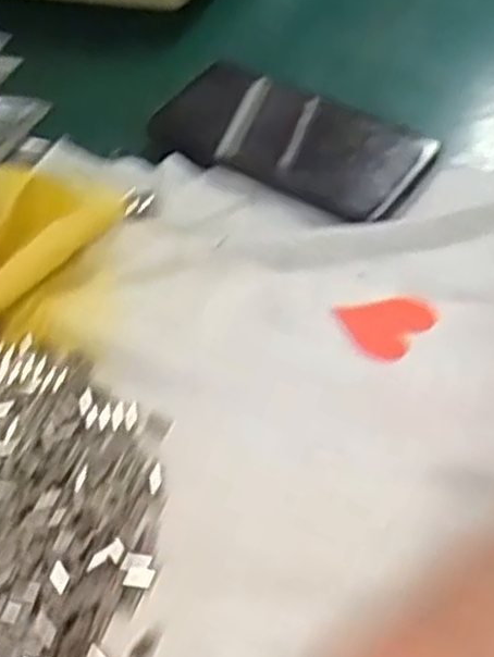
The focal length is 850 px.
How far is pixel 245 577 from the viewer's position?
32.9 cm

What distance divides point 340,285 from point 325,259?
0.02m

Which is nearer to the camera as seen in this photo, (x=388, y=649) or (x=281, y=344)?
(x=388, y=649)

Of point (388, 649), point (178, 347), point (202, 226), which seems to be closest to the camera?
point (388, 649)

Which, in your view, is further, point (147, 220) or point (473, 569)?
point (147, 220)

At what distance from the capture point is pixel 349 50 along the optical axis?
93.2 centimetres

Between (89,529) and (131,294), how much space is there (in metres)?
0.13

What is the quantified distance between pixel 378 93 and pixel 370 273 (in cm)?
59.2

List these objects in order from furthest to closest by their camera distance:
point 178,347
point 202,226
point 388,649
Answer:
point 202,226 → point 178,347 → point 388,649

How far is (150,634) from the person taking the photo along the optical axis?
0.32 m

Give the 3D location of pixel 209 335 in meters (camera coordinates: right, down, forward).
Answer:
(-0.018, 0.003, 0.406)

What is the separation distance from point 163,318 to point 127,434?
6.5 centimetres

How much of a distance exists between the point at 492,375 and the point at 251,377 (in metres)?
0.11

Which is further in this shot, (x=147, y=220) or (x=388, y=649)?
(x=147, y=220)

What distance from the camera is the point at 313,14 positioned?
2.987ft

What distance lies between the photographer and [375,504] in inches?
13.82

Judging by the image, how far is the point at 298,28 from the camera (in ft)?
3.05

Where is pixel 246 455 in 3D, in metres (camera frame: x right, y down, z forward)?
(-0.001, 0.054, 0.367)

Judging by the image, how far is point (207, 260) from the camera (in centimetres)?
43.8

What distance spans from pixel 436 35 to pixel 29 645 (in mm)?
758

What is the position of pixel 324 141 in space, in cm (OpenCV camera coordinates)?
(4.4, -10.8, 49.4)

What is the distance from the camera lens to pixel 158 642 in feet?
1.03

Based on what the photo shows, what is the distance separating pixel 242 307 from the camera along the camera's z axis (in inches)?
16.48
